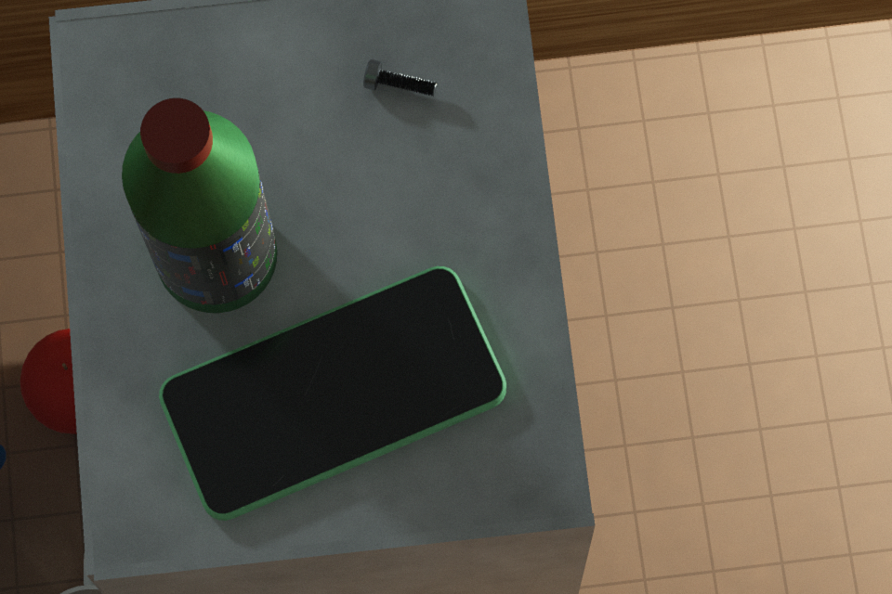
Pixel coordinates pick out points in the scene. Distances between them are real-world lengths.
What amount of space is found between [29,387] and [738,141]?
22.24 inches

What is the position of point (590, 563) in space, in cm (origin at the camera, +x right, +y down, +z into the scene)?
(10.5, 19.4, 176.4)

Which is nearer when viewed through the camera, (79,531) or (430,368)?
(430,368)

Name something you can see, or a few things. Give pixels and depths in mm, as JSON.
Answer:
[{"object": "bottle", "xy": [200, 206], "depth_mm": 1075}, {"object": "phone", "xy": [332, 393], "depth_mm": 1184}]

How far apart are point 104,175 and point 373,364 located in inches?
6.72

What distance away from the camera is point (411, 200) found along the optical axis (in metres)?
1.221

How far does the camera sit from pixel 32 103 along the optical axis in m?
2.211

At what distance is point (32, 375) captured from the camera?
1744mm

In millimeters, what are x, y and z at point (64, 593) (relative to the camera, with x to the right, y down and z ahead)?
(-264, 206, 1683)

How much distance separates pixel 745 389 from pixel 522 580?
1.779 feet

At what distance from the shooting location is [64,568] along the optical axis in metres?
1.767

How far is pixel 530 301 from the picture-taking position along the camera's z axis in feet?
3.953

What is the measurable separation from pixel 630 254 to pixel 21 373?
0.460 m

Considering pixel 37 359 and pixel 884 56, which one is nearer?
pixel 37 359

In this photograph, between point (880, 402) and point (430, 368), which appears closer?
point (430, 368)

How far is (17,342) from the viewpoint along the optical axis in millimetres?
1817

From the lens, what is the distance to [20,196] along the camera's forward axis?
185.0 centimetres

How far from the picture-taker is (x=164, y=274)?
1.168 meters
